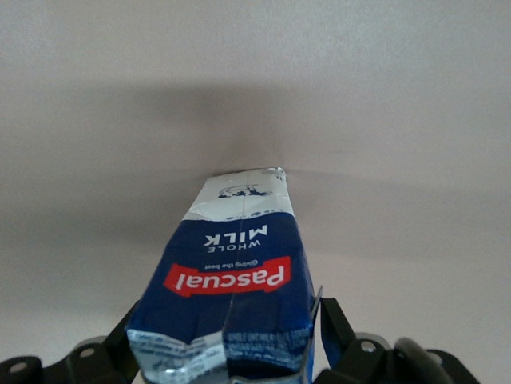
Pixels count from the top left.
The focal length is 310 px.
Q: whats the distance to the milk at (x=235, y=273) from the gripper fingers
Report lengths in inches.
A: 1.5 inches
